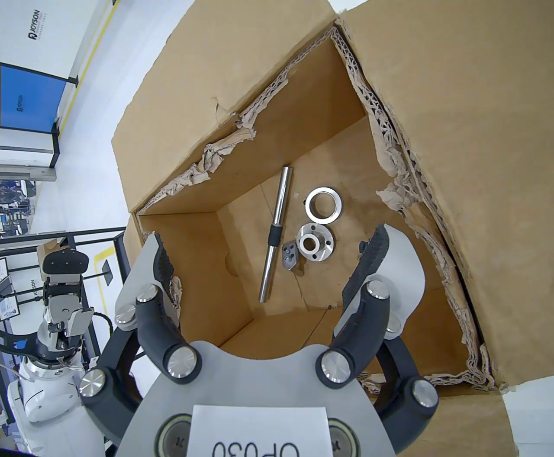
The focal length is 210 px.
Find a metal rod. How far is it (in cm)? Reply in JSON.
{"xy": [274, 240], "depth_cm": 32.2}
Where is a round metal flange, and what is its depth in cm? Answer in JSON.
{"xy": [314, 238], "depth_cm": 27.9}
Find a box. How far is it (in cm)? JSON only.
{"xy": [401, 105], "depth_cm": 10.6}
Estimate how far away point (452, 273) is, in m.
0.104
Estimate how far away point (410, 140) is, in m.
0.106
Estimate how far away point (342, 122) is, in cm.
24.6
